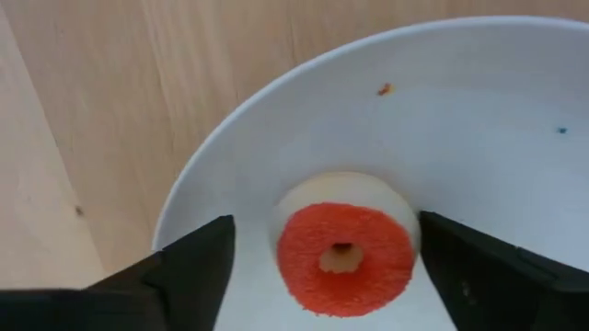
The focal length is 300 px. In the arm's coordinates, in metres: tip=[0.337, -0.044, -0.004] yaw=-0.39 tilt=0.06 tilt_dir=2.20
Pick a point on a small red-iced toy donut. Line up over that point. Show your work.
Small red-iced toy donut: at (345, 257)
Where the gripper would land: (324, 220)
Offset right in the image ≈ 0.006 m
Offset up in the image ≈ -0.005 m
Image right, in the arm's axes = (cos(yaw), sin(yaw)) = (cos(-0.39), sin(-0.39)) = (0.925, -0.380)
Image up, in the arm's axes = (-sin(yaw), cos(yaw)) = (0.380, 0.925)
Move = offset right × image right + offset up × image up = 0.006 × (0.925, -0.380) + (-0.005) × (0.380, 0.925) = (0.004, -0.007) m
Target = tip + move = (0.337, -0.044) + (0.004, -0.007) = (0.341, -0.051) m
Distance to move = √(0.004² + (-0.007)²) = 0.008 m
Lined up already (within 0.02 m)? 0.008 < 0.02, so yes
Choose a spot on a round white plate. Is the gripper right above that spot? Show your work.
Round white plate: at (479, 110)
Where the gripper would land: (324, 220)
Offset right in the image ≈ 0.047 m
Offset up in the image ≈ 0.040 m
Image right, in the arm's axes = (cos(yaw), sin(yaw)) = (cos(-0.39), sin(-0.39)) = (0.925, -0.380)
Image up, in the arm's axes = (-sin(yaw), cos(yaw)) = (0.380, 0.925)
Move = offset right × image right + offset up × image up = 0.047 × (0.925, -0.380) + 0.040 × (0.380, 0.925) = (0.059, 0.019) m
Target = tip + move = (0.337, -0.044) + (0.059, 0.019) = (0.396, -0.025) m
Distance to move = √(0.059² + 0.019²) = 0.062 m
Lined up (within 0.02 m)? 0.062 ≥ 0.02, so no
